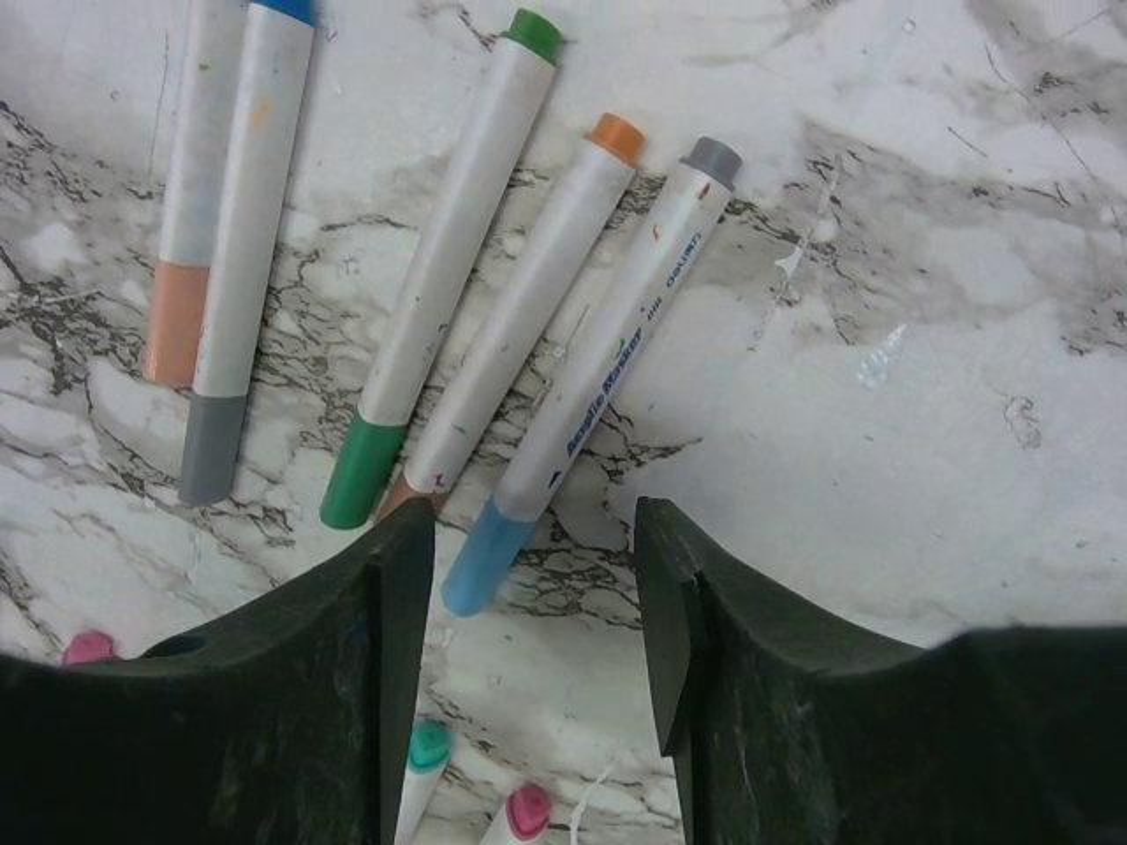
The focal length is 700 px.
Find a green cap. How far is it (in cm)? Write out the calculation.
Pixel: (370, 449)
Opposite edges: (337, 465), (386, 483)
Size in the image = sqrt((386 - 337)^2 + (483 - 465)^2) = 52 px
True size: about 1.3 cm
Depth = focal length * true size / size in the image = 700 * 1.3 / 52 = 17.5 cm
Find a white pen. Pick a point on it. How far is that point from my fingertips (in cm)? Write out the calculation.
Where the fingertips would meet: at (534, 511), depth: about 14.9 cm
White pen: at (682, 219), depth: about 13.8 cm
Forward = object depth - fingertip depth = 13.8 - 14.9 = -1.1 cm
Right of the fingertips: about 3.0 cm
Down from the fingertips: about -5.9 cm
Straight-line distance = sqrt(forward^2 + right^2 + down^2) = sqrt((-1.1)^2 + 3.0^2 + (-5.9)^2) = 6.7 cm
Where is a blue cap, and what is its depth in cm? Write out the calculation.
Pixel: (495, 541)
Opposite edges: (462, 549), (505, 573)
Size in the image = sqrt((505 - 462)^2 + (573 - 549)^2) = 49 px
True size: about 1.2 cm
Depth = focal length * true size / size in the image = 700 * 1.2 / 49 = 17.1 cm
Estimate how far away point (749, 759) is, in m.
0.066
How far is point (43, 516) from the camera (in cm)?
19.5
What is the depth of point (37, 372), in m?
0.183
